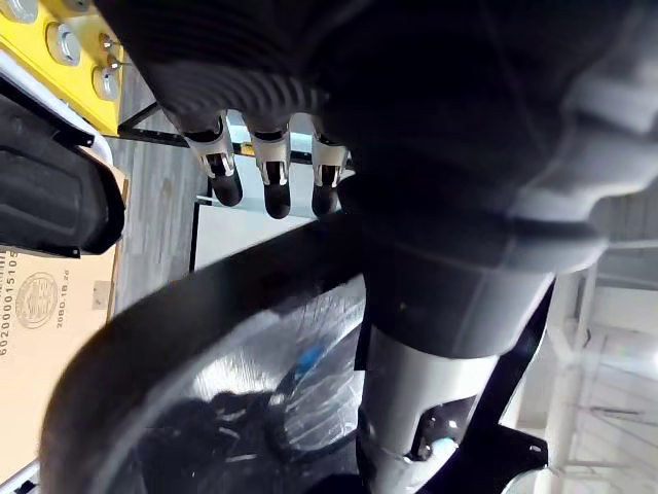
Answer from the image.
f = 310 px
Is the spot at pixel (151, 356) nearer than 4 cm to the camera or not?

No

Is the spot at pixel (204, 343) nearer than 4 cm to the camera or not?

No

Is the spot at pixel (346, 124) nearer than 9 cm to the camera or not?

Yes

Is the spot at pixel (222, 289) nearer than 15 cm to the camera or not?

Yes

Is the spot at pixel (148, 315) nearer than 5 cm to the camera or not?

No

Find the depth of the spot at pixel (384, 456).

That's 3.7 in.

